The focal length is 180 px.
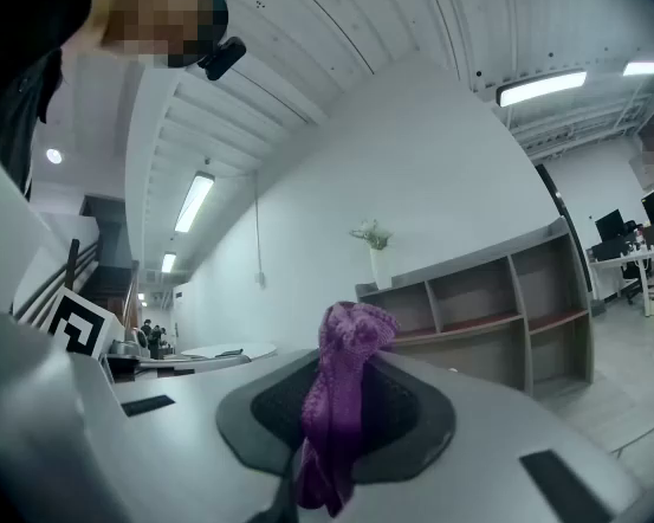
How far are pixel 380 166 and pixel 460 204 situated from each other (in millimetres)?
494

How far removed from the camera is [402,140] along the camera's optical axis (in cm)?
84.1

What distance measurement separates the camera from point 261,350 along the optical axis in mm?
1125

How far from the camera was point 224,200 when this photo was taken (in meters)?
2.233

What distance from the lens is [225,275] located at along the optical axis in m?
2.108

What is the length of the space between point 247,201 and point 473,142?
6.796ft

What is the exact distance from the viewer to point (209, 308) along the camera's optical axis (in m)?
2.448

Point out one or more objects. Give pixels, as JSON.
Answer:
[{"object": "purple cloth", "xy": [342, 370]}]

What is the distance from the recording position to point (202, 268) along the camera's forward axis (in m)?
2.861

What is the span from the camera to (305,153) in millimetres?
1359

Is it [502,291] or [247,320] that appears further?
[247,320]

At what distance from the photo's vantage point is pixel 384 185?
0.894 m

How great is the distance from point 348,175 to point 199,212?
93.81 inches

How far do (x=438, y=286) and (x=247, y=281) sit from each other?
1631 millimetres

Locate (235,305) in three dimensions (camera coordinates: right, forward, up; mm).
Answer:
(-1008, 1849, -488)

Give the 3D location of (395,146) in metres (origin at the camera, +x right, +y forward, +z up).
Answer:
(0.383, 0.866, 0.661)

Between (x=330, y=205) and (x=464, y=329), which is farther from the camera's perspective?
(x=330, y=205)
